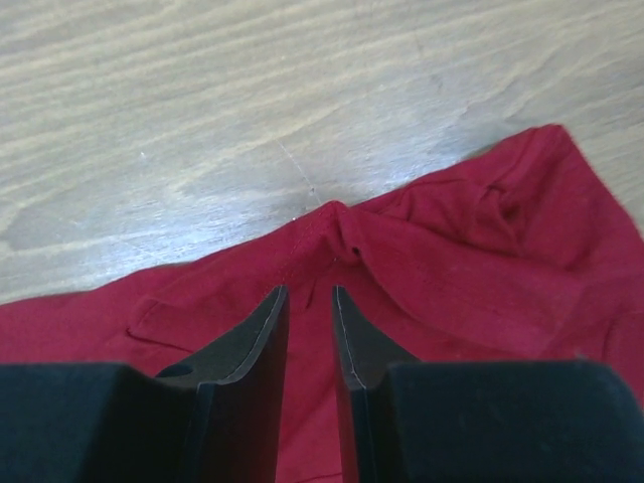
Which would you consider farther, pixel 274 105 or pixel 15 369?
pixel 274 105

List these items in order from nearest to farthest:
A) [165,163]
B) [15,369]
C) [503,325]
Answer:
[15,369] < [503,325] < [165,163]

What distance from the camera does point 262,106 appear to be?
205mm

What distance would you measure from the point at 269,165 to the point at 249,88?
41mm

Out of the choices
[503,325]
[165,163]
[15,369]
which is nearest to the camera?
[15,369]

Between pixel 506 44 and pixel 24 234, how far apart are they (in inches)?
10.82

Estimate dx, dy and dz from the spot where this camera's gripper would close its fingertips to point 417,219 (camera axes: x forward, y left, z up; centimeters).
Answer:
(3.4, -4.9, 3.1)

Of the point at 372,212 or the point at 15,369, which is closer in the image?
the point at 15,369

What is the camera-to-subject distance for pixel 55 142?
21.1cm

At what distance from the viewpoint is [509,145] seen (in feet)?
0.565

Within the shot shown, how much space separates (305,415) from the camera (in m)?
0.209

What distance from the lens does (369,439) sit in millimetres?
55

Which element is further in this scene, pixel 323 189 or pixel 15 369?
pixel 323 189

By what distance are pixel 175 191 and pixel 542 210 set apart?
0.190 meters

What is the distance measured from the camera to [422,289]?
18.7 centimetres

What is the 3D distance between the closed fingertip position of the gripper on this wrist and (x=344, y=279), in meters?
0.054

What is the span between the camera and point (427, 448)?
0.102ft

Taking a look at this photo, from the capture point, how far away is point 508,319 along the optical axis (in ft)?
0.617

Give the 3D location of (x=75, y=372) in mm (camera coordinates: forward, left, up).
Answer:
(34, 22, -11)

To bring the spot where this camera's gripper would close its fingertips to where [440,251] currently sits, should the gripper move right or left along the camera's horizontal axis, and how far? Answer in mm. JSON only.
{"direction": "right", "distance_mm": 59}

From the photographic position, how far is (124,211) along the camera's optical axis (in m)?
0.212

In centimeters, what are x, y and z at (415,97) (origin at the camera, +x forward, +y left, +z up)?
(20.1, -4.6, 7.5)

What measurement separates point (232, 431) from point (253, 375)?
0.65 inches

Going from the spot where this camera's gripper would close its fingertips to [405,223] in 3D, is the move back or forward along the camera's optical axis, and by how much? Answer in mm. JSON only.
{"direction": "forward", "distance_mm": 34}

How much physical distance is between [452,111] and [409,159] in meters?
0.033

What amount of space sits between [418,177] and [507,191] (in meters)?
0.048

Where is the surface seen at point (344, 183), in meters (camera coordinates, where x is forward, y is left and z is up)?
(0.206, -0.010, 0.031)
